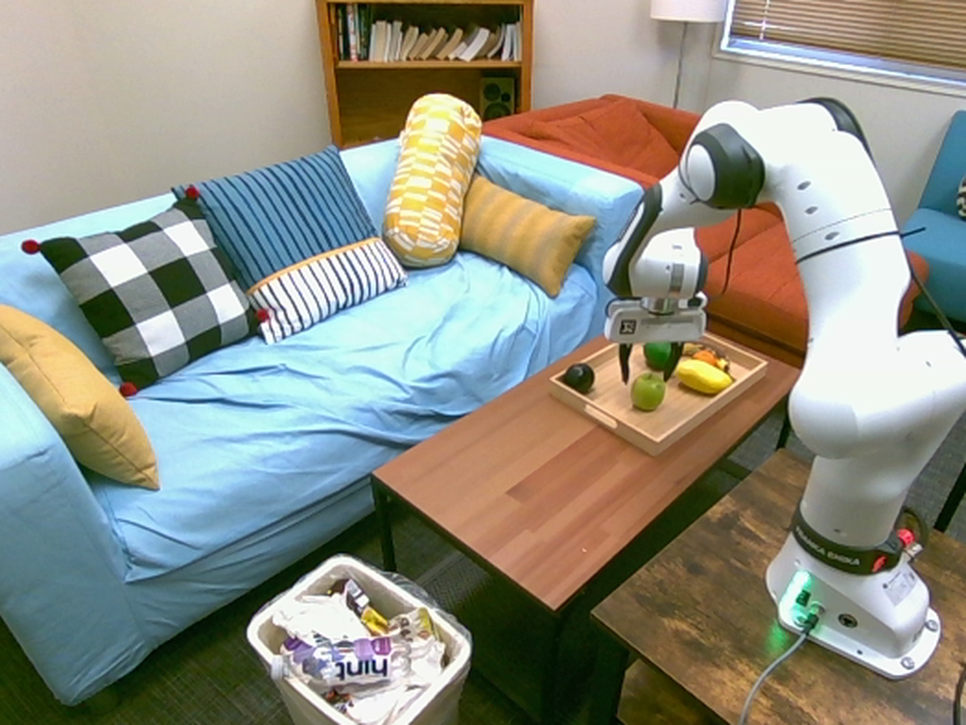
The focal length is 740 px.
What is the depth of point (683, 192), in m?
1.08
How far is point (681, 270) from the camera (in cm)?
124.8
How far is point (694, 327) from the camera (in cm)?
144.2
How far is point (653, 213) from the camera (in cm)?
112.0
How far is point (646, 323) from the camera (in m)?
1.42
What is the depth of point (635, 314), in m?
1.41
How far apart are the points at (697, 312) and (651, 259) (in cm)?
22.3
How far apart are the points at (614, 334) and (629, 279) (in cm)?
19.3
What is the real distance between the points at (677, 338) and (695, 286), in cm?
20.2
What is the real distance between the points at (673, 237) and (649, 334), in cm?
21.7
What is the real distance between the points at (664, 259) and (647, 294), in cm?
6.5
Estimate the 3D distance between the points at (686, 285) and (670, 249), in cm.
6.7
